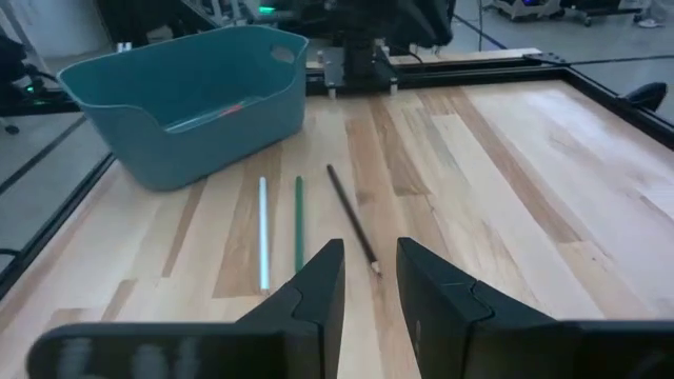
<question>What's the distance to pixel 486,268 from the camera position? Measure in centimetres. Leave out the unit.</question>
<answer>30.1</answer>
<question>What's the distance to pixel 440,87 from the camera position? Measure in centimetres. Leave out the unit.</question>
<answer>61.4</answer>
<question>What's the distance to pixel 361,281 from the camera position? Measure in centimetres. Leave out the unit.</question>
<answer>29.5</answer>
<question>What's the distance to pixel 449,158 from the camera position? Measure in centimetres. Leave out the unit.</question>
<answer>43.8</answer>
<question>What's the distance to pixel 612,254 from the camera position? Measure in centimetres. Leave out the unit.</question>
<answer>30.7</answer>
